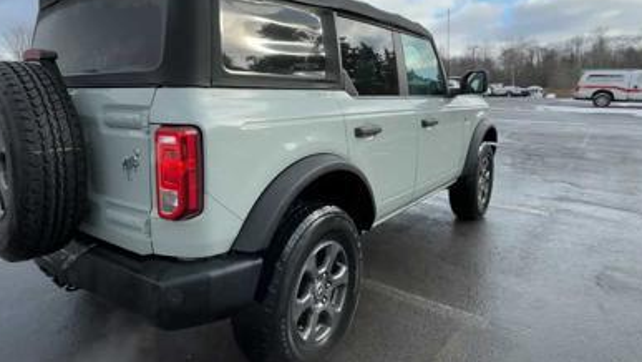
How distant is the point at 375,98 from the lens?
2.91 meters

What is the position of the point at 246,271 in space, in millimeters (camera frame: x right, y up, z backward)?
(-337, -396, -1935)

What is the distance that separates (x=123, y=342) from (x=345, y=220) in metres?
1.50

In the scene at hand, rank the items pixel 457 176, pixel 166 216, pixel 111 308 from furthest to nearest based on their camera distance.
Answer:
pixel 457 176, pixel 111 308, pixel 166 216

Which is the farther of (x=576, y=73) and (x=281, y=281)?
(x=576, y=73)

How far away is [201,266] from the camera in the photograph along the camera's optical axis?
1.83 meters

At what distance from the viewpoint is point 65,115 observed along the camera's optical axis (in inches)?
71.9

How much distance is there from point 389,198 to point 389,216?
0.16 meters

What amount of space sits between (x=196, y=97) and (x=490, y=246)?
135 inches

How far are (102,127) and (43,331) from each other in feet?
5.07

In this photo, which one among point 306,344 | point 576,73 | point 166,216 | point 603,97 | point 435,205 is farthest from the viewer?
point 576,73

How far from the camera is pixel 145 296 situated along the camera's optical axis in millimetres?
1755

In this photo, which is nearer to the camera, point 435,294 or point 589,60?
point 435,294

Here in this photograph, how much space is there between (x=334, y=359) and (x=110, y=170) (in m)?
1.58

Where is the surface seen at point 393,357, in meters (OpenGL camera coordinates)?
(0.39, -0.97, -2.58)

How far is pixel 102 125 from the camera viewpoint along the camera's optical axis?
6.34ft

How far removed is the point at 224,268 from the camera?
1.86 m

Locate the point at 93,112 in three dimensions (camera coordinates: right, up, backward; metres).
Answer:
(-1.09, 0.33, -1.95)

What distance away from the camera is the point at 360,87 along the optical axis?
9.21 ft

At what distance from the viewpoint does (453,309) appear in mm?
3138

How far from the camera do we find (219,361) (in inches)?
96.0

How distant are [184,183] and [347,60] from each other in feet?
4.74

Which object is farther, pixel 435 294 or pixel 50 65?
pixel 435 294
